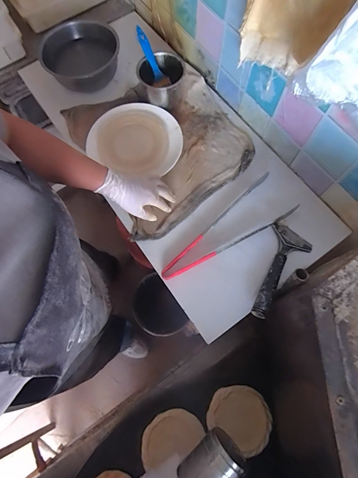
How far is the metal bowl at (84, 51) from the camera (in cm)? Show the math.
Endpoints: (38, 55), (118, 55)
Real span ≈ 21.1 cm
Span in the image = 118 - 38 = 80 px
Focal length ≈ 280 px
Distance = focal length · real span / span in the image = 280 · 21.1 / 80 = 73.8 cm
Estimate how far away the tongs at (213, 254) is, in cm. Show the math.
Endpoints: (164, 268), (266, 179)
Real span ≈ 29.0 cm
Span in the image = √((266 - 164)² + (268 - 179)²) = 135 px
Distance = focal length · real span / span in the image = 280 · 29.0 / 135 = 60.1 cm
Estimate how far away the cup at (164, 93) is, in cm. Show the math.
Endpoints: (163, 51), (163, 108)
Real span ≈ 14.3 cm
Span in the image = 108 - 51 = 57 px
Distance = focal length · real span / span in the image = 280 · 14.3 / 57 = 70.2 cm
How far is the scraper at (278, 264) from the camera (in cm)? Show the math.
Endpoints: (302, 238), (251, 313)
Real span ≈ 18.4 cm
Span in the image = √((302 - 251)² + (313 - 238)²) = 91 px
Distance = focal length · real span / span in the image = 280 · 18.4 / 91 = 56.6 cm
